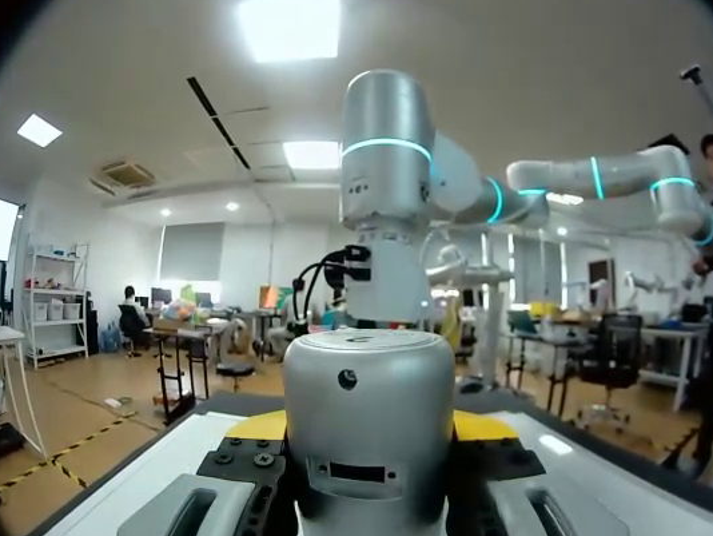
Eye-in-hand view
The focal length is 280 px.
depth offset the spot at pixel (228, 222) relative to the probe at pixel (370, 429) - 4.7 meters
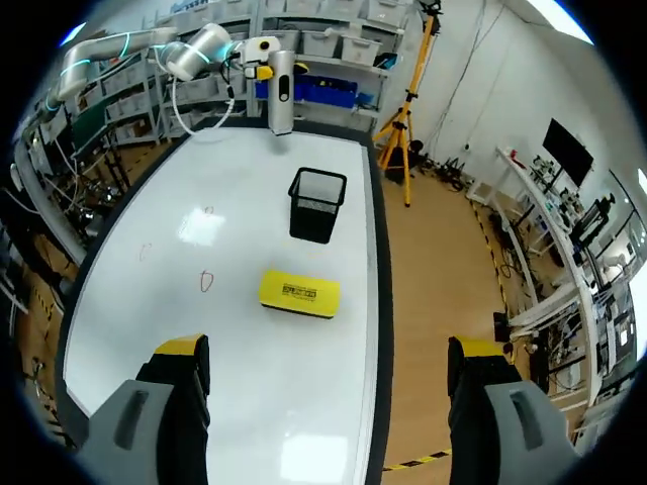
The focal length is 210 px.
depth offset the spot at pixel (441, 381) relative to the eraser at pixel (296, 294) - 0.6 meters
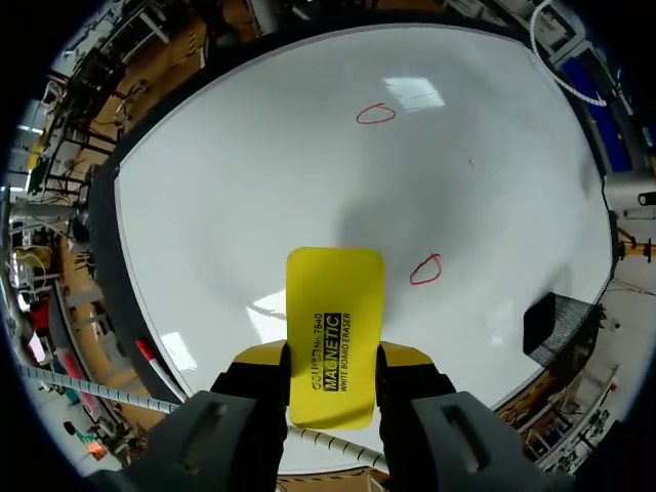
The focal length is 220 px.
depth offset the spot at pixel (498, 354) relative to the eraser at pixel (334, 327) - 0.1 meters
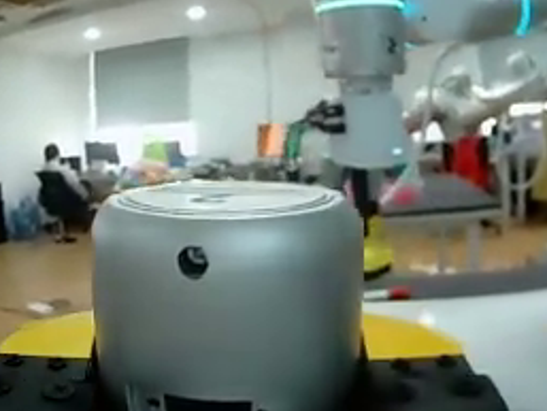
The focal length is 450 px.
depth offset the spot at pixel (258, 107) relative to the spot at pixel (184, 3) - 1.0 meters
